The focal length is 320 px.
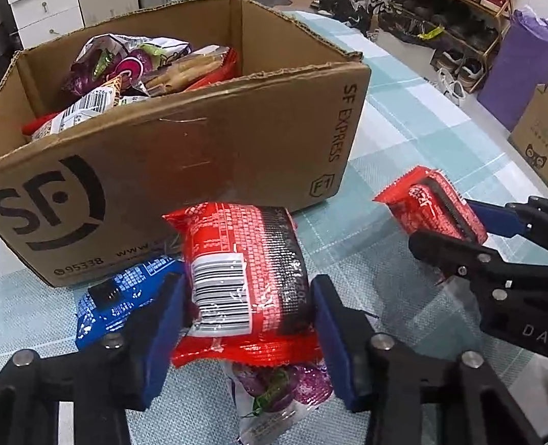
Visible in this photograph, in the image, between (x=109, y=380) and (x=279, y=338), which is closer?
(x=109, y=380)

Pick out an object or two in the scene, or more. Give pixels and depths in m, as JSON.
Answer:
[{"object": "cardboard box", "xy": [176, 165], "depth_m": 0.147}, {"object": "red noodle packet", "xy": [242, 283], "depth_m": 0.116}, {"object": "purple candy bag", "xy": [278, 395], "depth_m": 0.122}, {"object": "blue packet", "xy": [119, 298], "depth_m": 0.135}]

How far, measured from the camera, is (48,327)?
0.18m

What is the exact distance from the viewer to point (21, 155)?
3.90 inches

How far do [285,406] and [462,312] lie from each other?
16.1 centimetres

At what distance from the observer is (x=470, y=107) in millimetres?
1452

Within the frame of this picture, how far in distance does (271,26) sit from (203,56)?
6.2 cm

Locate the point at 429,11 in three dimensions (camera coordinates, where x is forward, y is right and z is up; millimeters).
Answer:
(1477, 1023, 1296)

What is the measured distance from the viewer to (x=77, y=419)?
1.81 inches

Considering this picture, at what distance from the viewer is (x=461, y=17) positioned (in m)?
1.39

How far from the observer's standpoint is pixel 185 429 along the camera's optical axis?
15.0 cm

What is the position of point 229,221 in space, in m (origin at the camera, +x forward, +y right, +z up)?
(0.134, -0.019, 0.000)

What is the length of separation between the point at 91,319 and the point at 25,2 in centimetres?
192.5

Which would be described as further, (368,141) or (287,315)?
(368,141)

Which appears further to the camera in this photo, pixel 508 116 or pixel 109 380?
pixel 508 116

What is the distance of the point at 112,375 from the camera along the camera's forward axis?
0.06 metres

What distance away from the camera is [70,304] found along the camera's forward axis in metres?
0.20

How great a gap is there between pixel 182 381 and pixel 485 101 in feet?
6.63
